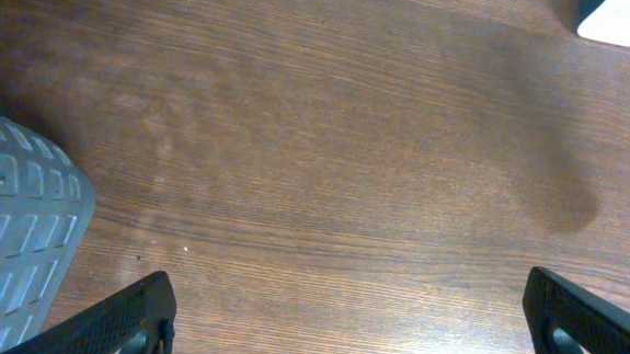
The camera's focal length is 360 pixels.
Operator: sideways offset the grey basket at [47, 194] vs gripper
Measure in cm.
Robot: 18.2 to the left
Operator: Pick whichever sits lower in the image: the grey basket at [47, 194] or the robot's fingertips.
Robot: the robot's fingertips
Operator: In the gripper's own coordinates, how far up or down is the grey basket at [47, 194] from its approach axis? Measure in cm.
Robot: 3.7 down
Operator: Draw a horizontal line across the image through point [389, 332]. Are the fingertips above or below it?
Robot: above
